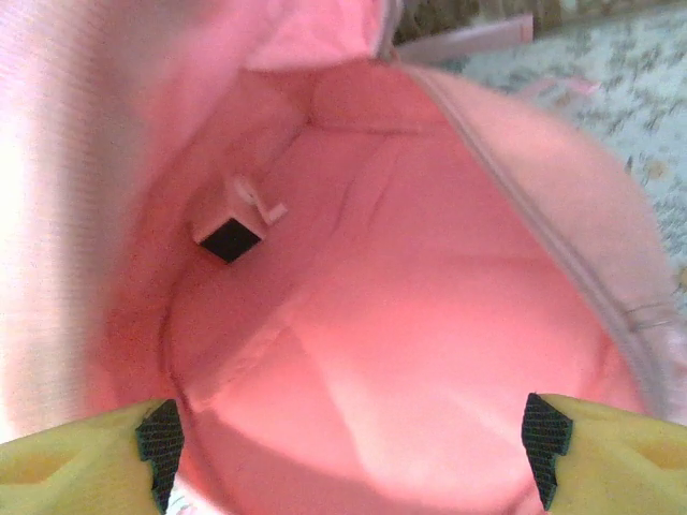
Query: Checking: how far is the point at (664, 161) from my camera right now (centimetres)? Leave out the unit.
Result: 28.6
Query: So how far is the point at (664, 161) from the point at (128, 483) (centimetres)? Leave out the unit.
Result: 35.1
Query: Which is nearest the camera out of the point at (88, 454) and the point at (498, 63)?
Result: point at (88, 454)
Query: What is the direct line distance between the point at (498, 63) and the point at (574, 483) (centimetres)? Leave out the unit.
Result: 40.6
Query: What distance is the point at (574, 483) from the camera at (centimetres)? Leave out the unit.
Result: 7.5
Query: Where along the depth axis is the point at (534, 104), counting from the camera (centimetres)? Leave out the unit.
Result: 35.8
